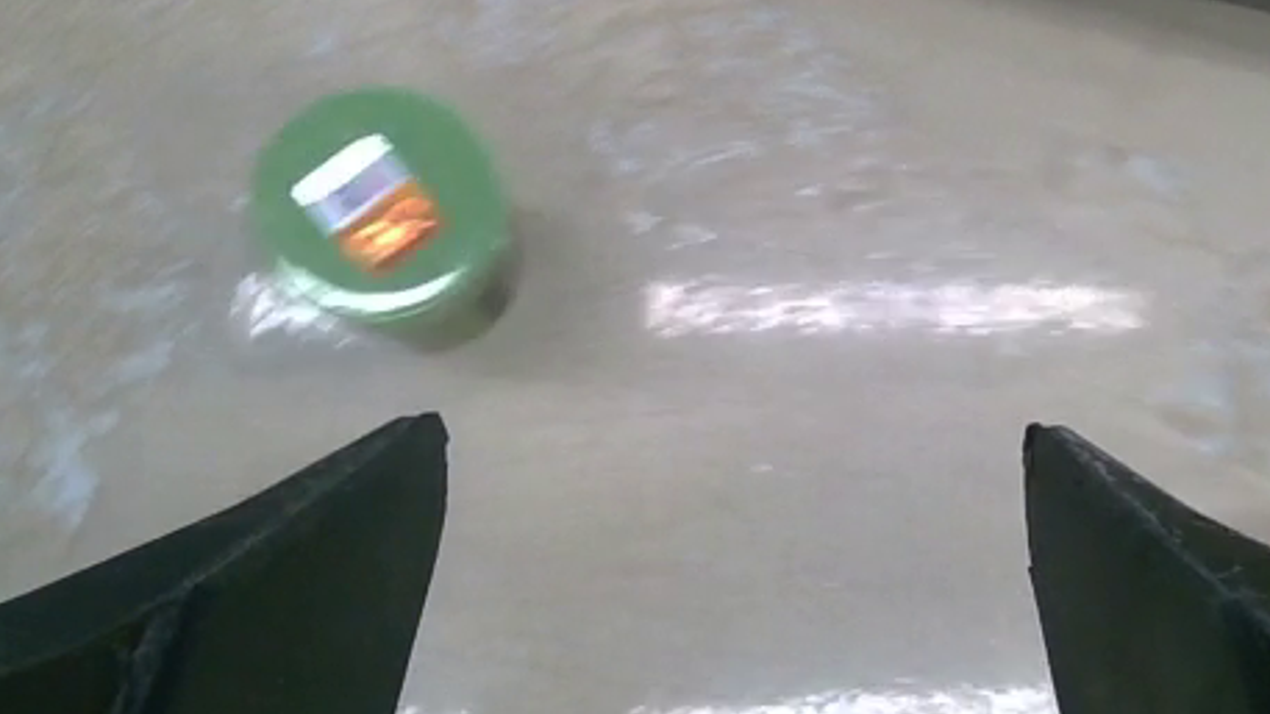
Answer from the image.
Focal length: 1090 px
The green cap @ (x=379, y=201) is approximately 4.9 centimeters in width.
